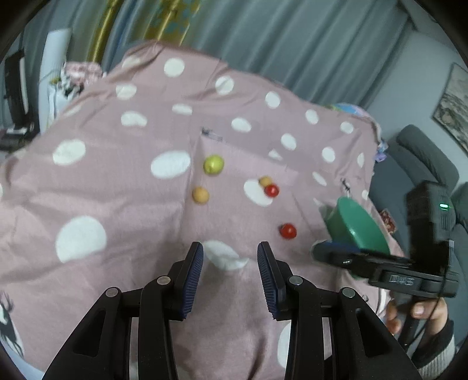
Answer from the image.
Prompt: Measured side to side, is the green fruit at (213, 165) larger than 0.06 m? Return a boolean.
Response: false

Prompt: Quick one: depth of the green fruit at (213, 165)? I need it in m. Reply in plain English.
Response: It's about 0.326 m away.

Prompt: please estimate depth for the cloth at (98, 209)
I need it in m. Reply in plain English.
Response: That's 0.183 m.

